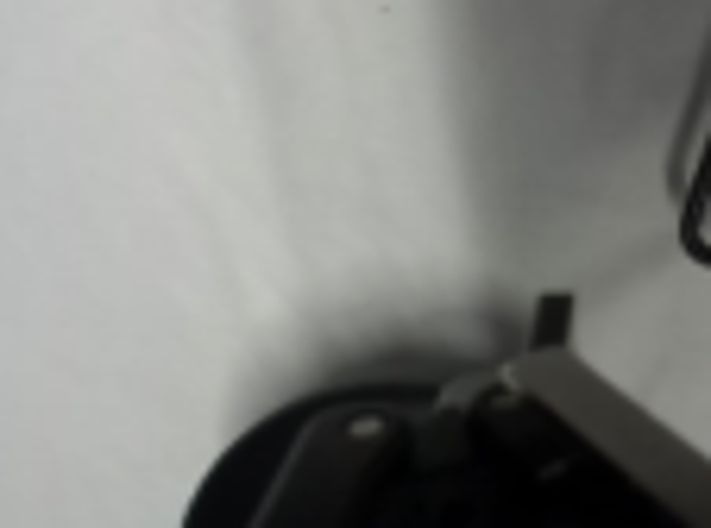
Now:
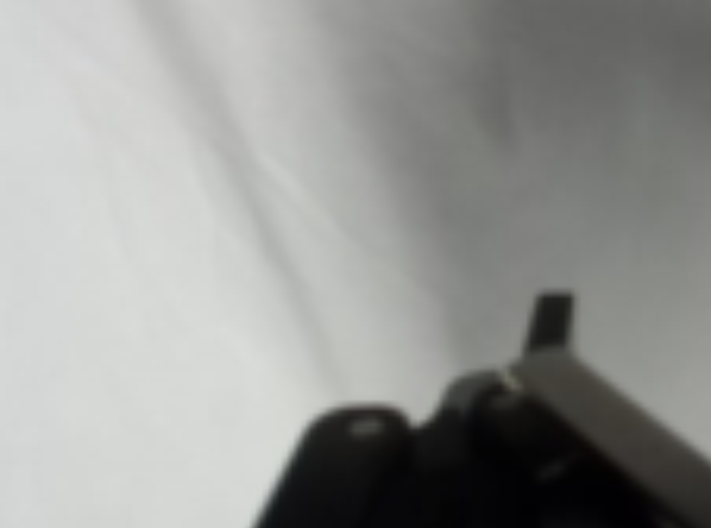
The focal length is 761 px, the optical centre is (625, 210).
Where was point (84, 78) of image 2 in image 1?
out of view
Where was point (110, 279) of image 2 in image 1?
out of view
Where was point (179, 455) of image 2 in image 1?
out of view
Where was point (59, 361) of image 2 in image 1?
out of view
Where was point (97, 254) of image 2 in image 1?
out of view
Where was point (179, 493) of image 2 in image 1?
out of view
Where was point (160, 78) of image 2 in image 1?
out of view
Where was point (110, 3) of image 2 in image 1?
out of view
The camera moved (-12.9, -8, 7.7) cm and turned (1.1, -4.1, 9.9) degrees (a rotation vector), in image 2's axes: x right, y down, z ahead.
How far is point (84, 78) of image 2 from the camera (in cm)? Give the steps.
Same point in image 1: out of view, so can't triangulate
Depth by eye ≈ 22.1 cm
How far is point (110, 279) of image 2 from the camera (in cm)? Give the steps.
Same point in image 1: out of view, so can't triangulate
Depth by eye ≈ 23.5 cm
